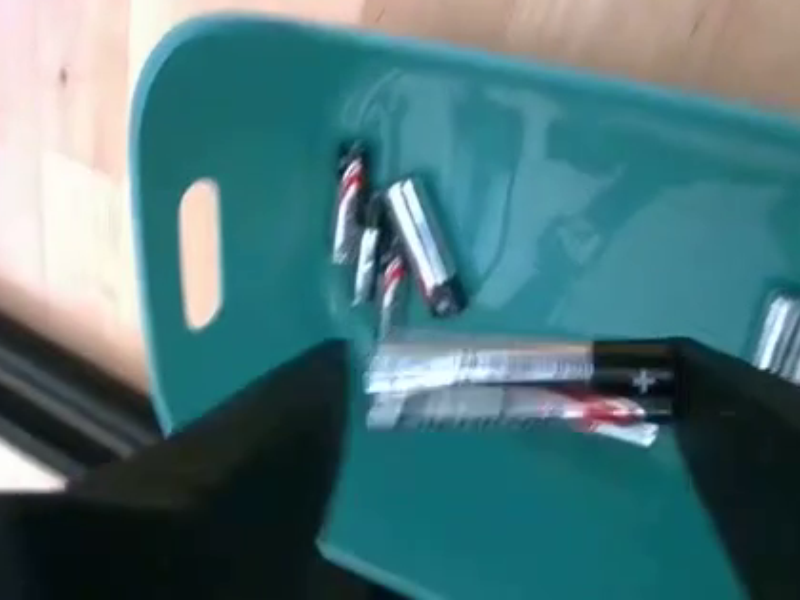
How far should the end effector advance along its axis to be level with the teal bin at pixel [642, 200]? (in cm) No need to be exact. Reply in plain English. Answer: Along the tool axis, the teal bin at pixel [642, 200] sits beyond the tool tip by 9 centimetres.
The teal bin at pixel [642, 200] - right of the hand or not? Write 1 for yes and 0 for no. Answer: 1
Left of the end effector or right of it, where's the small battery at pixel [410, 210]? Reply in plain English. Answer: To center on the small battery at pixel [410, 210], the arm must translate left.
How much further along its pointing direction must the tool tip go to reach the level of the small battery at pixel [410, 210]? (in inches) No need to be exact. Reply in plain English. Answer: In the pointing direction, the distance still to close between the jaws and the small battery at pixel [410, 210] is 4 inches.
